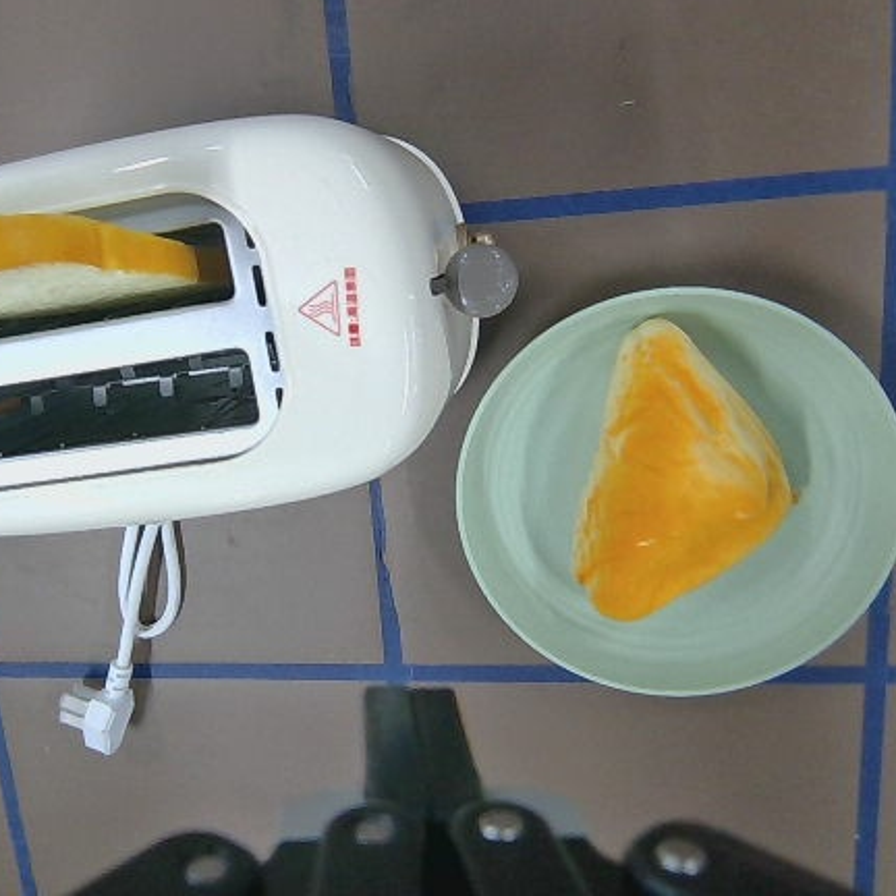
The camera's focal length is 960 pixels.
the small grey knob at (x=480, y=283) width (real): 2.4 cm
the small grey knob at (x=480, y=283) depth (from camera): 31.6 cm
